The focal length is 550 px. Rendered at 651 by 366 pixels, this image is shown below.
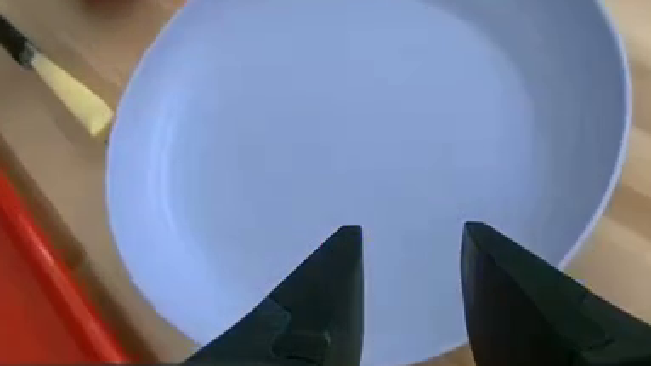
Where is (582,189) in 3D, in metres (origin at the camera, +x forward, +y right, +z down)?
(0.214, 0.103, 0.003)

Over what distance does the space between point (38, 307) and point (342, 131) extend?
18.7cm

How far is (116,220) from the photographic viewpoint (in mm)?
268

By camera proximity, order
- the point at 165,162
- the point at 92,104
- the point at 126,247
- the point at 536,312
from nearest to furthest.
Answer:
the point at 536,312
the point at 126,247
the point at 165,162
the point at 92,104

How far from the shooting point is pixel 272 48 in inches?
13.04

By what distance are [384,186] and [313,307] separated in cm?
20.1

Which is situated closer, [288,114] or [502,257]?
[502,257]

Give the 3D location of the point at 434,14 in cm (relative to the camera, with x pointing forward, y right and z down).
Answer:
(30.2, 6.2, -9.5)

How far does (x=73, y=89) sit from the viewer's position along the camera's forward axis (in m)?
0.360

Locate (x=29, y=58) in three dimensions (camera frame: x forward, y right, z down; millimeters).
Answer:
(395, -209, -88)

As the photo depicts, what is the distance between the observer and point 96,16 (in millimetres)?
404

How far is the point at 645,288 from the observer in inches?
8.48

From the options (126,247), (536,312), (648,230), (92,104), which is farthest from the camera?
(92,104)

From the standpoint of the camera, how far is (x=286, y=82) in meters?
0.318

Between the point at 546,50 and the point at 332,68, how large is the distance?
0.116 m

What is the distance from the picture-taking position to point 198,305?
24.7 cm

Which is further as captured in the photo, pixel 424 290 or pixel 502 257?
pixel 424 290

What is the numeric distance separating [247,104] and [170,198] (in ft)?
0.230

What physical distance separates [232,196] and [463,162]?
121 mm

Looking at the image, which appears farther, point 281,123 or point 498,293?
point 281,123

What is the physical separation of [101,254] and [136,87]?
9.3cm

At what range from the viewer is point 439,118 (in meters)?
0.276

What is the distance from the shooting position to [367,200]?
0.270 meters
